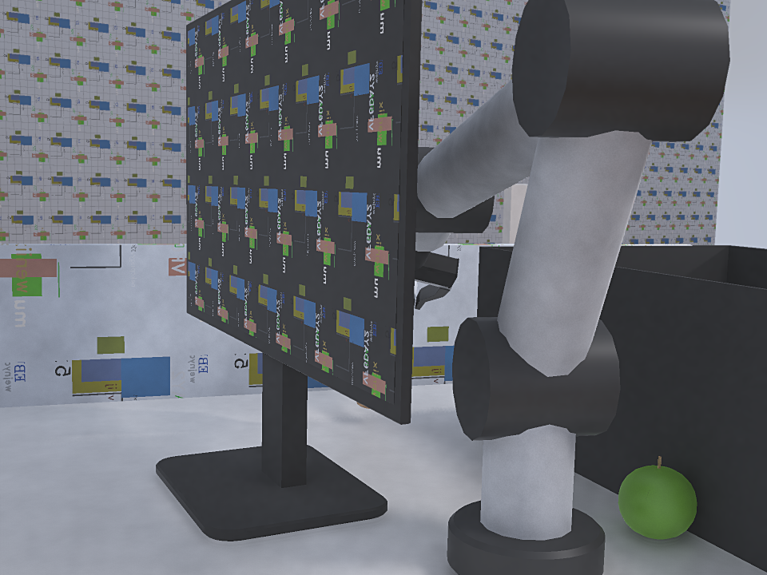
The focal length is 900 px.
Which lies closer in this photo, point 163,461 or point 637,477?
point 637,477

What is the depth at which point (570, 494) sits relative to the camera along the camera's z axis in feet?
2.234

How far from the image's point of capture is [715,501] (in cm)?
75.3

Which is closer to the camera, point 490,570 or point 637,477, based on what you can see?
point 490,570

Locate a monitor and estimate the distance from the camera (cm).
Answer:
(300, 239), 75.2 cm

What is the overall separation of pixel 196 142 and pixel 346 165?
412 mm

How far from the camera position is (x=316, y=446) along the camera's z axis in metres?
1.014

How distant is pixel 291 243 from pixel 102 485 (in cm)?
31.3

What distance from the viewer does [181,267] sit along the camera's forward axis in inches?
47.31

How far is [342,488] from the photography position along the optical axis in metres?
0.845

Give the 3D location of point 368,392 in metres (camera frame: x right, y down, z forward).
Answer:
(-0.011, 0.075, 0.646)

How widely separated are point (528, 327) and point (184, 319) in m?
0.689

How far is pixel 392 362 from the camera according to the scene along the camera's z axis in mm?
611

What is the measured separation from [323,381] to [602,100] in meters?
0.322

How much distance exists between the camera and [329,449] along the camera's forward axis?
1.003 meters

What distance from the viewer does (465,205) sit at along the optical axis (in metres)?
0.860

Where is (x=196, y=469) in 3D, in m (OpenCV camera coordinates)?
(-0.184, 0.180, 0.889)

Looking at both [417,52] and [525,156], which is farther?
[525,156]
